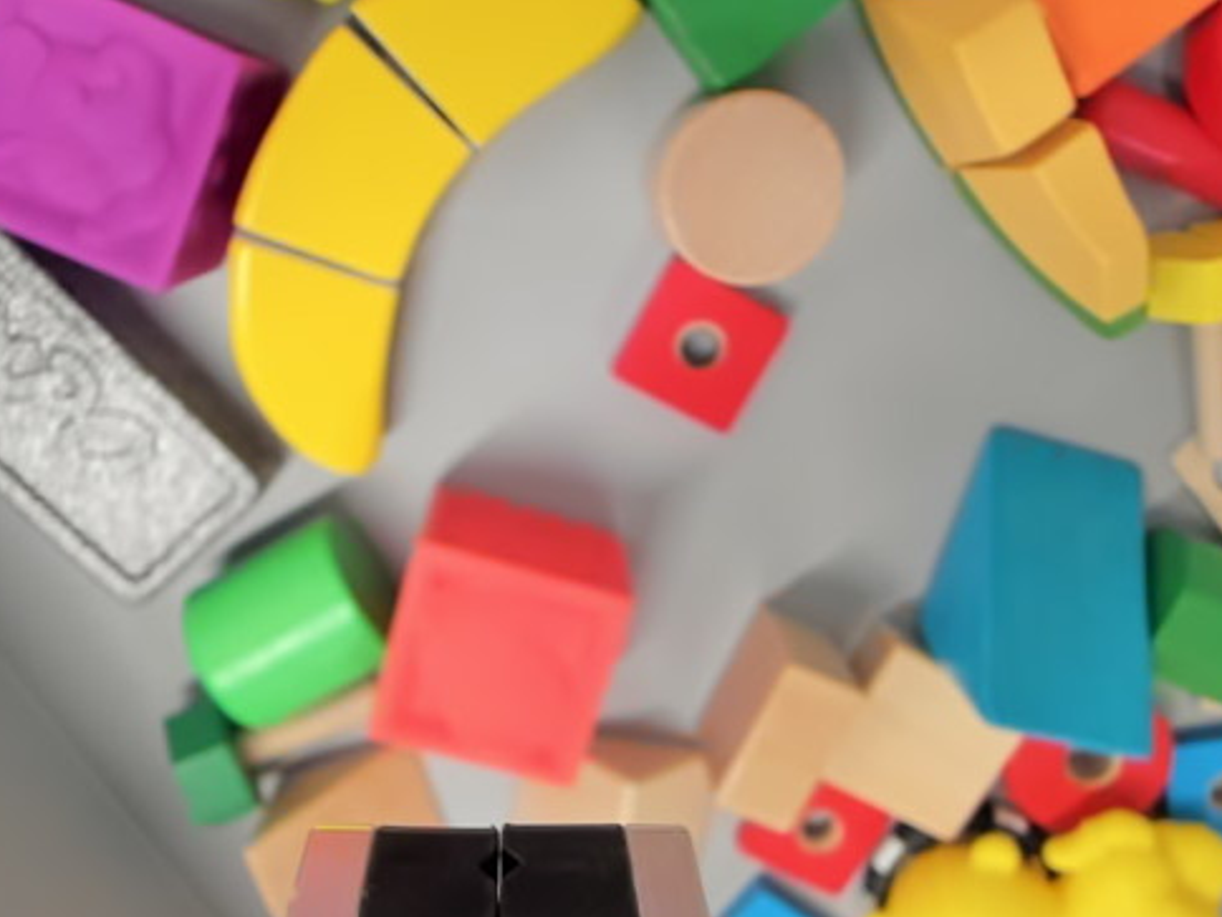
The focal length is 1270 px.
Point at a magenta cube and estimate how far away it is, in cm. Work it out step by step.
Location: (102, 130)
Edge pixels: (51, 248), (145, 14)
Apparent size = √((145 - 51)² + (248 - 14)²) = 252 px
Physical size ≈ 5.4 cm
Distance from the camera = focal length × physical size / apparent size = 1270 × 5.4 / 252 = 27.2 cm
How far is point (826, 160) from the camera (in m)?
0.286
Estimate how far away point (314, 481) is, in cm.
35.3
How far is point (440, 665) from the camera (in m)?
0.314
